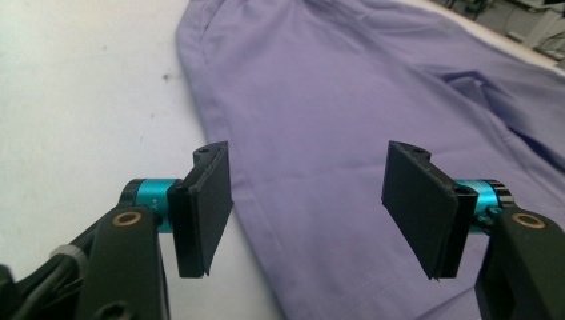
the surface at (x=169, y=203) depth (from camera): 72 mm
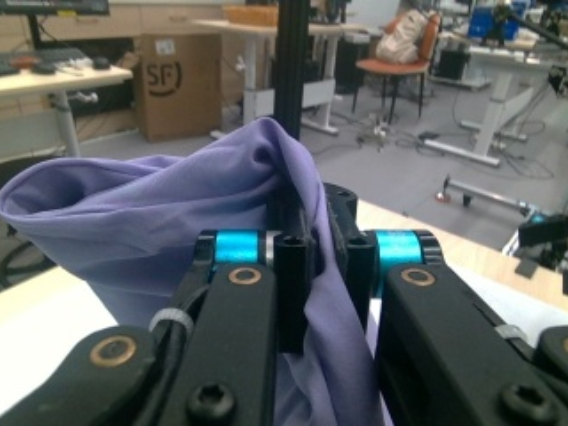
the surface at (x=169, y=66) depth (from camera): 2366 mm
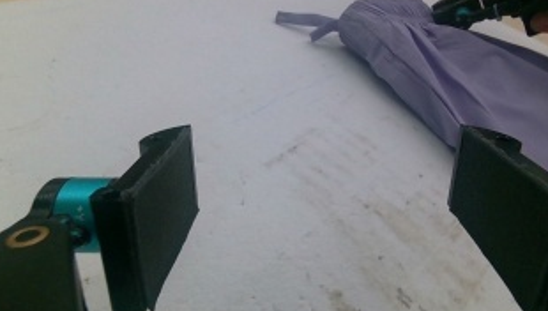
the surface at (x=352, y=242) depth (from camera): 192 mm
